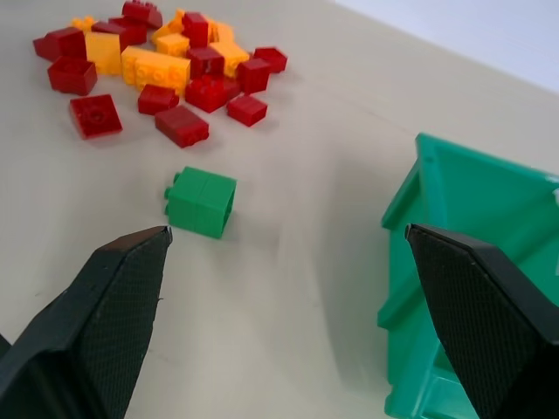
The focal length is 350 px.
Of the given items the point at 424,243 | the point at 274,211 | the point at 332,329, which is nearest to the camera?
the point at 424,243

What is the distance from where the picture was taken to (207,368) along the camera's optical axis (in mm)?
182

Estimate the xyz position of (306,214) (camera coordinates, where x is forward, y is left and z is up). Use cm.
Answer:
(27.6, -2.6, -0.5)

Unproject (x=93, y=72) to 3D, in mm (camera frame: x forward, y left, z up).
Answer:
(327, 172, 129)

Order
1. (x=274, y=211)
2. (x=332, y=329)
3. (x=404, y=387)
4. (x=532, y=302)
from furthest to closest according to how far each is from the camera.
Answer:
(x=274, y=211) → (x=332, y=329) → (x=404, y=387) → (x=532, y=302)

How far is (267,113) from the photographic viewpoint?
370mm

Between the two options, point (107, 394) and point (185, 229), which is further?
point (185, 229)

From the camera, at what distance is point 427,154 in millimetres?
229

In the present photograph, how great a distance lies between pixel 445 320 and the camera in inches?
3.20

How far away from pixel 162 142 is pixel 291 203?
125 millimetres

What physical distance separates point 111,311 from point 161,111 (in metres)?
0.289

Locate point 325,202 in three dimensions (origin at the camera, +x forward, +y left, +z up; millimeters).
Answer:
(290, -43, 5)

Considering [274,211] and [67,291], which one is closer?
[67,291]

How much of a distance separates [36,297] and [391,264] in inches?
8.96

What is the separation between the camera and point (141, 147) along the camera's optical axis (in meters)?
0.291

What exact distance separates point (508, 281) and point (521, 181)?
0.219 m

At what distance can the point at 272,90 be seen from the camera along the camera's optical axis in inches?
16.07

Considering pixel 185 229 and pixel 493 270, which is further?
pixel 185 229

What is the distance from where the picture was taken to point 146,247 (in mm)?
83

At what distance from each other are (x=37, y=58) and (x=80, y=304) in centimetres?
39.0

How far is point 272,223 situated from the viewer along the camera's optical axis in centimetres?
26.2

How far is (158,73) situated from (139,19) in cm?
13.0

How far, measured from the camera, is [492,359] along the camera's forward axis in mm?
65
